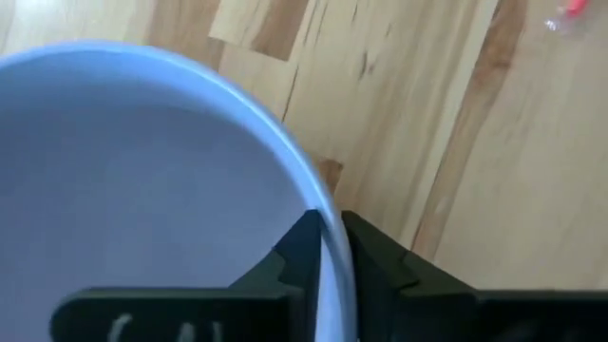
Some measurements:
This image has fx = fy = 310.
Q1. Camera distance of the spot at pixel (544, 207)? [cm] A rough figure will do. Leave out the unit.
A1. 15

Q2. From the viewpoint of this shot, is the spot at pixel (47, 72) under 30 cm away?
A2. Yes.

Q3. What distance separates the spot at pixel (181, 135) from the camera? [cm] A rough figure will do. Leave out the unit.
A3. 13

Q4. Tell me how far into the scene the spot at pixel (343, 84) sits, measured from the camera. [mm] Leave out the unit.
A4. 156

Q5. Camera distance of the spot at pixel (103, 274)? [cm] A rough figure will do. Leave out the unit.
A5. 14

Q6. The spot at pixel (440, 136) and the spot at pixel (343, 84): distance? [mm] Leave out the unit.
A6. 56

